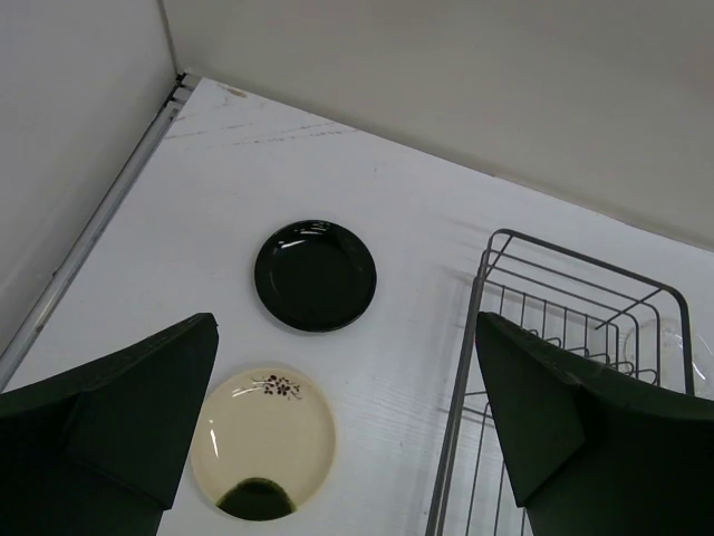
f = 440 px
Query: The cream plate at (263, 434) stays where it is. Does the rack at (596, 309) need to be moved left or right to reach it?
Result: left
Query: The black plate at (316, 274) narrower than 7.6cm?
Result: No
Query: quick one: does the black plate at (316, 274) move right or left to get to the rack at (596, 309)?
Result: right
Query: Where is the rack at (596, 309) vertically in the frame compared to the cream plate at (263, 434), up or down?
Result: up
Query: With respect to the image's vertical axis, is the black plate at (316, 274) displaced down or up from the cream plate at (263, 434)?
Result: up
